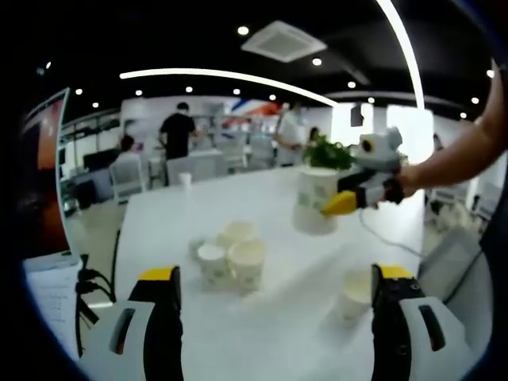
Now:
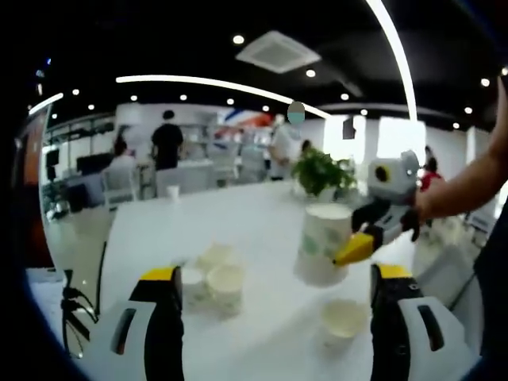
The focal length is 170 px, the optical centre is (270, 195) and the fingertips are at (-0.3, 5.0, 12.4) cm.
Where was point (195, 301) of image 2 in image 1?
[215, 278]
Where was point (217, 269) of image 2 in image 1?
[237, 245]
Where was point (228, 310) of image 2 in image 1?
[248, 286]
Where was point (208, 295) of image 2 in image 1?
[228, 272]
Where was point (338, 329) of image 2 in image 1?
[359, 295]
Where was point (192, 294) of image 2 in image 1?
[212, 271]
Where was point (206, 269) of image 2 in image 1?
[227, 245]
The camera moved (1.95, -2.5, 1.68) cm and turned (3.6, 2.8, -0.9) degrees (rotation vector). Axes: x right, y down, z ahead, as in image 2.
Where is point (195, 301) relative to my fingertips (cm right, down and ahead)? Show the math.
In image 1: (215, 278)
Lens distortion: too large to triangulate
Depth ≈ 24.5 cm
Right of the camera ≈ -13.8 cm
Down from the camera ≈ 19.5 cm
Offset = (right, down, depth) - fingertips = (-13.8, 19.5, 24.5) - (-0.3, 5.0, 12.4) = (-13.5, 14.5, 12.1) cm
Between the fingers? no
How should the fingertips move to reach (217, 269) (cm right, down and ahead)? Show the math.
In image 1: (237, 245)
Lens distortion: too large to triangulate
Depth ≈ 28.3 cm
Right of the camera ≈ -10.0 cm
Down from the camera ≈ 13.8 cm
Offset = (right, down, depth) - fingertips = (-10.0, 13.8, 28.3) - (-0.3, 5.0, 12.4) = (-9.7, 8.8, 15.9) cm
Between the fingers? no
